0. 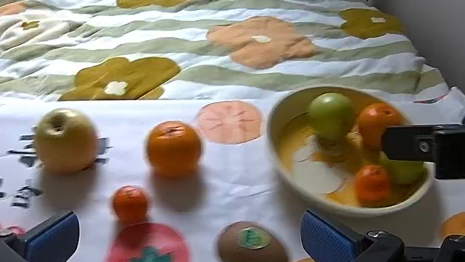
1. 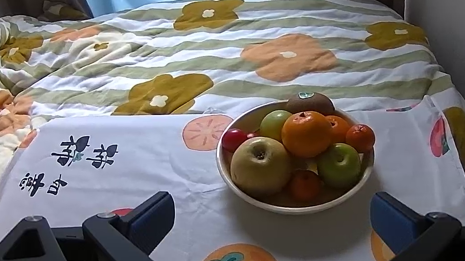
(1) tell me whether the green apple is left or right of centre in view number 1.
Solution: right
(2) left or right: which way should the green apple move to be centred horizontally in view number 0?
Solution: left
